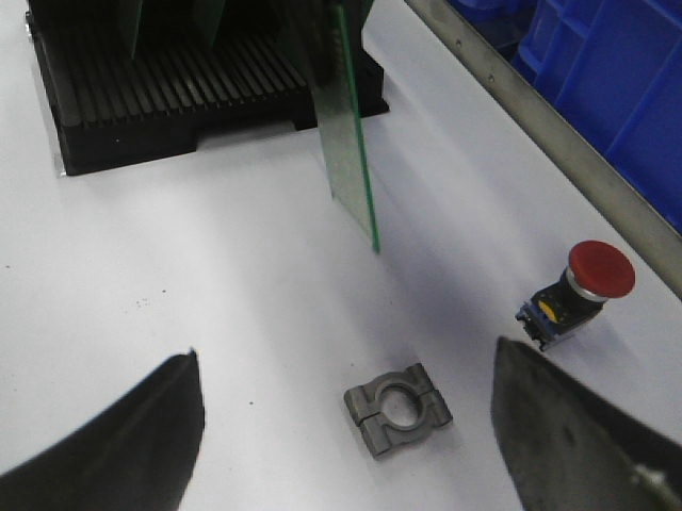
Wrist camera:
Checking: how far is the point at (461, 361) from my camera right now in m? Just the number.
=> 0.339
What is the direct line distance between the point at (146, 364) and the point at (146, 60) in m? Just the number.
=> 0.249
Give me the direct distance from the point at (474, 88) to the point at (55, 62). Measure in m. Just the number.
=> 0.367
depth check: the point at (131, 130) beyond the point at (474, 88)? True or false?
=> false
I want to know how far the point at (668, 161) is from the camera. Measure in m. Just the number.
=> 0.381
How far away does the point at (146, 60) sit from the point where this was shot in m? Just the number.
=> 0.422
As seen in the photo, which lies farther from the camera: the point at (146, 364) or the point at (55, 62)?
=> point at (55, 62)
